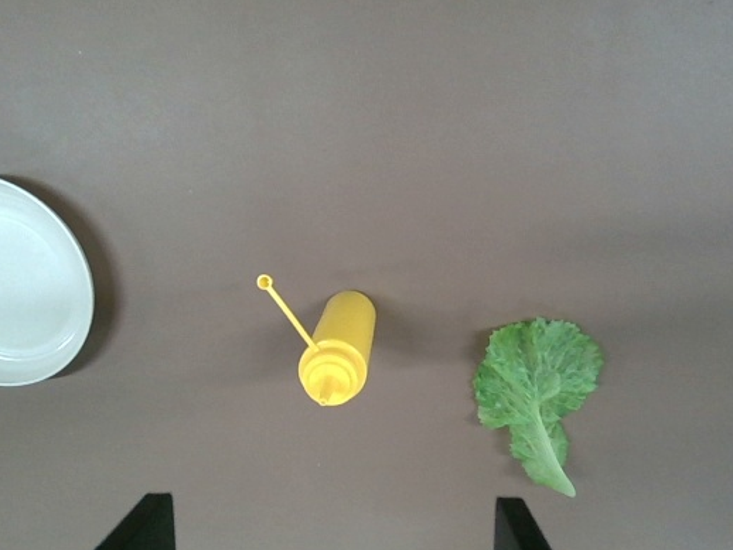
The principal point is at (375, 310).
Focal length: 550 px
Give the coordinates of the yellow squeeze bottle relative to where the fingertips meet when the gripper is closed, in millimeters, camera axes x right, y down, z forward.
Answer: -17, -22, 198
Tell me where the green lettuce leaf is, measured from the fingertips: x, y, z in millimeters, camera axes x right, y down, z forward.
Answer: 156, -2, 328
